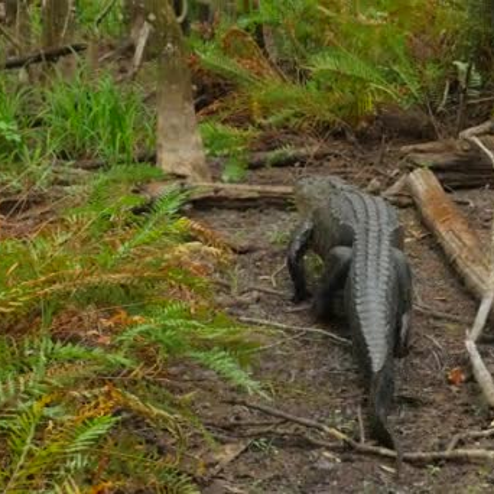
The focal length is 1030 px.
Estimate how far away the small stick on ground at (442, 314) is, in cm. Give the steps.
Opposite edges: (413, 307), (470, 323)
Physical size ≈ 27.0 cm
Size in pixels = √((470 − 413)² + (323 − 307)²) = 59 px
Distance from the camera = focal length × physical size / size in pixels = 1030 × 27.0 / 59 = 471.4 cm
